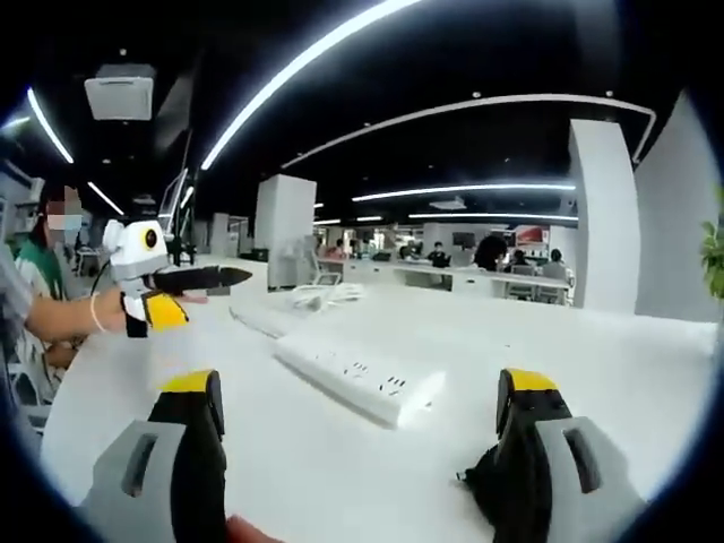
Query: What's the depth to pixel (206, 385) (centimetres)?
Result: 8.2 centimetres.
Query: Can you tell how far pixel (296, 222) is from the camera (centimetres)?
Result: 490.0 centimetres.
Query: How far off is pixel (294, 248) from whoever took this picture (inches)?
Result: 180.4 inches.
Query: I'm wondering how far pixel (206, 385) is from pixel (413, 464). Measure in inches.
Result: 5.7 inches.
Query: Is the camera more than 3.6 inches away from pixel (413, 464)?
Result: Yes.
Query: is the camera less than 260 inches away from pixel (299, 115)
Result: Yes.
